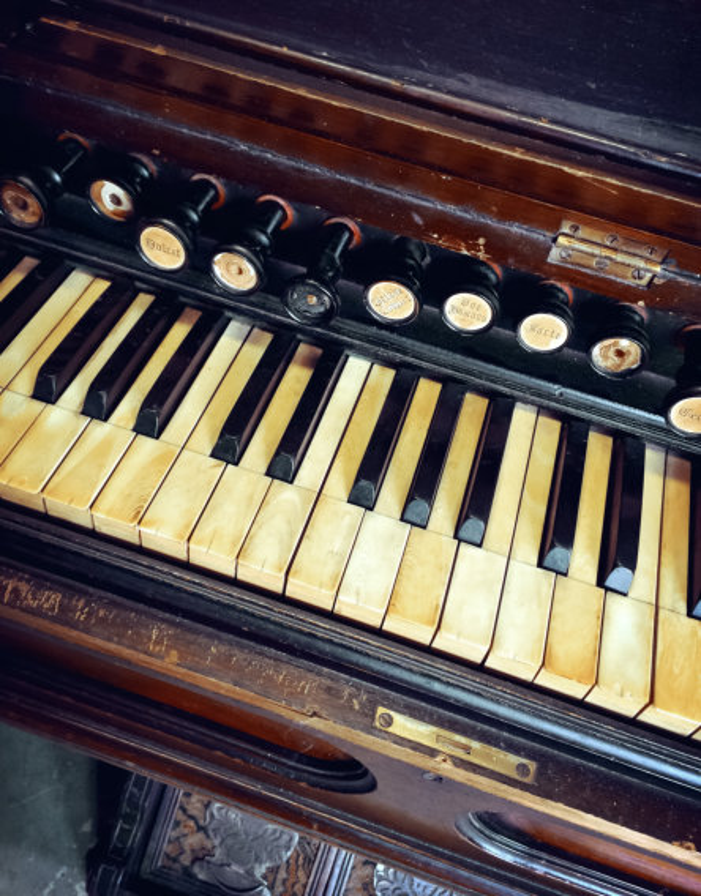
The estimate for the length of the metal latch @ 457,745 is eight centimetres.
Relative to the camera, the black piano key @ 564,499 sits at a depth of forty-five centimetres.
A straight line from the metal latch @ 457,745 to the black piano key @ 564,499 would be twelve centimetres long.
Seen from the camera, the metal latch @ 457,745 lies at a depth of forty-three centimetres.
